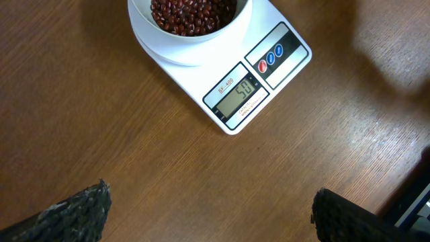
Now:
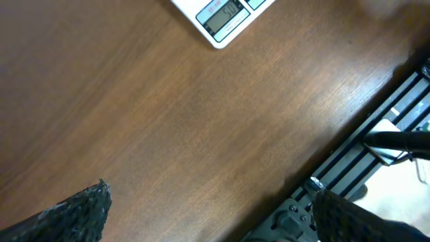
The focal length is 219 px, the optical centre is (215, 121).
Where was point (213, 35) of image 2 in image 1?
[225, 122]
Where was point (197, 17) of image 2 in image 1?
[204, 99]
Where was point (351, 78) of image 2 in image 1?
[379, 163]
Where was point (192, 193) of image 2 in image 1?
out of view
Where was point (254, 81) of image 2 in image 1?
[273, 170]
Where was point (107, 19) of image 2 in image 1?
[82, 94]
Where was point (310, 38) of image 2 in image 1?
[334, 118]
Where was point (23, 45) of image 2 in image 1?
out of view
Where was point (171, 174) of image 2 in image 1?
out of view
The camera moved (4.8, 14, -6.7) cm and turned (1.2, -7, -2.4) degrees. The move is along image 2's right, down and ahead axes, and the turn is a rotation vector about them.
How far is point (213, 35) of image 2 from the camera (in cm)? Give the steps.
In image 1: (225, 122)
Lens distortion: small
With the camera's turn undone = (225, 122) rotated by (-1.2, 7, 2.4) degrees = (252, 128)
Shift in y = 128 - 35 = 93 px
Pixels from centre = 128 - 121 = 7 px
Depth = (focal length * move down - pixels from centre * move ahead) / shift = (219 * 14 - 7 * (-6.7)) / 93 = (3066 - (-46.9)) / 93 = 3112.9 / 93 = 33.5 cm
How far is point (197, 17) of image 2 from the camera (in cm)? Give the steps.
In image 1: (204, 99)
Lens distortion: small
With the camera's turn undone = (204, 99) rotated by (-1.2, 7, 2.4) degrees = (232, 104)
Shift in y = 104 - 17 = 87 px
Pixels from centre = 104 - 121 = -17 px
Depth = (focal length * move down - pixels from centre * move ahead) / shift = (219 * 14 - (-17) * (-6.7)) / 87 = (3066 - 113.9) / 87 = 2952.1 / 87 = 33.9 cm
